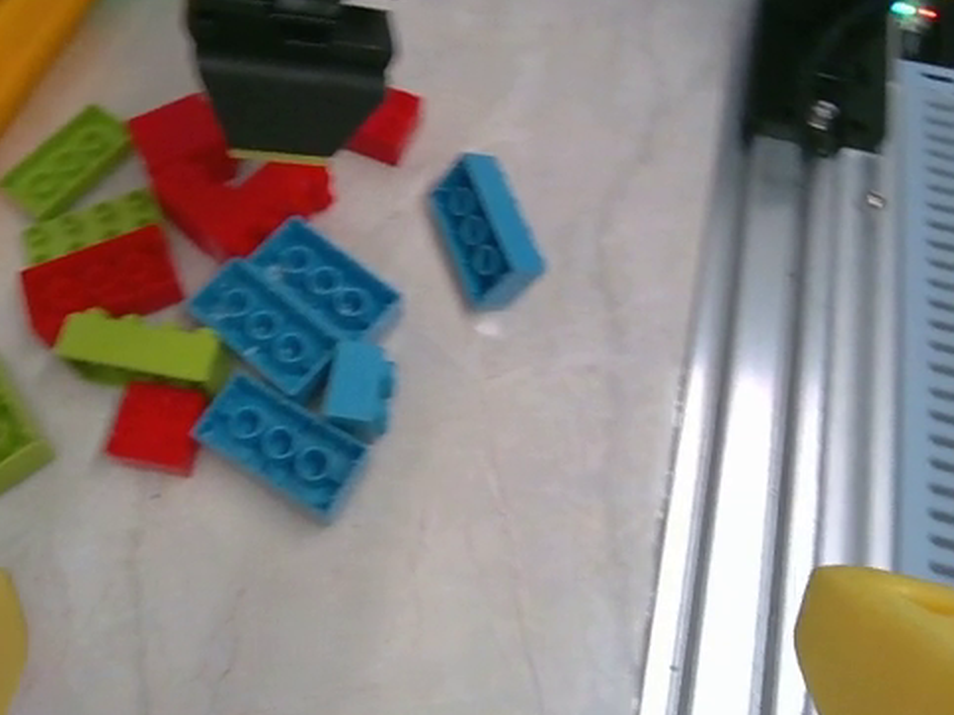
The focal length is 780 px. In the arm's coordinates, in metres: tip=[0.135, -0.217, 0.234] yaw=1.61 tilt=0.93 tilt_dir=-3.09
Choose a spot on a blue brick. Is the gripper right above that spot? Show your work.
Blue brick: at (486, 239)
Spot straight below the gripper: (415, 681)
Offset right in the image ≈ 0.033 m
Offset up in the image ≈ 0.175 m
Image right, in the arm's axes = (cos(yaw), sin(yaw)) = (cos(1.61), sin(1.61)) = (-0.039, 0.999)
Image up, in the arm's axes = (-sin(yaw), cos(yaw)) = (-0.999, -0.039)
Move = offset right × image right + offset up × image up = 0.033 × (-0.039, 0.999) + 0.175 × (-0.999, -0.039) = (-0.176, 0.026) m
New position = tip + move = (0.135, -0.217) + (-0.176, 0.026) = (-0.041, -0.191) m
Distance to move = √((-0.176)² + 0.026²) = 0.178 m
Lined up (within 0.02 m)? 0.178 ≥ 0.02, so no
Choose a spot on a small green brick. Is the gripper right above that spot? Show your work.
Small green brick: at (66, 166)
Spot straight below the gripper: (415, 681)
Offset right in the image ≈ -0.168 m
Offset up in the image ≈ 0.227 m
Image right, in the arm's axes = (cos(yaw), sin(yaw)) = (cos(1.61), sin(1.61)) = (-0.039, 0.999)
Image up, in the arm's axes = (-sin(yaw), cos(yaw)) = (-0.999, -0.039)
Move = offset right × image right + offset up × image up = -0.168 × (-0.039, 0.999) + 0.227 × (-0.999, -0.039) = (-0.220, -0.177) m
New position = tip + move = (0.135, -0.217) + (-0.220, -0.177) = (-0.085, -0.394) m
Distance to move = √((-0.220)² + (-0.177)²) = 0.282 m
Lined up (within 0.02 m)? 0.282 ≥ 0.02, so no
